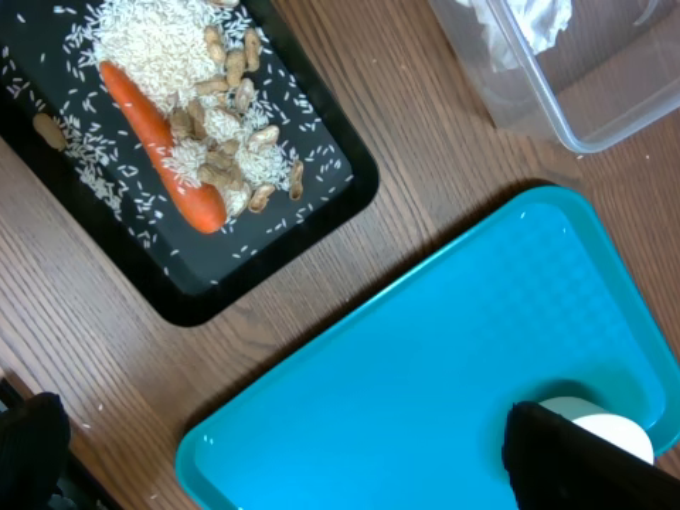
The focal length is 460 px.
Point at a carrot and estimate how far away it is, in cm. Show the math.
Position in the image: (159, 143)
Endpoints: (110, 62), (216, 230)
Apparent span = √((216 - 110)² + (230 - 62)²) = 199 px
Real span ≈ 13.4 cm
Distance from the camera = focal length × real span / apparent span = 460 × 13.4 / 199 = 31.0 cm
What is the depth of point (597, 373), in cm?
41.9
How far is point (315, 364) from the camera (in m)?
0.39
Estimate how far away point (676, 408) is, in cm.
42.7
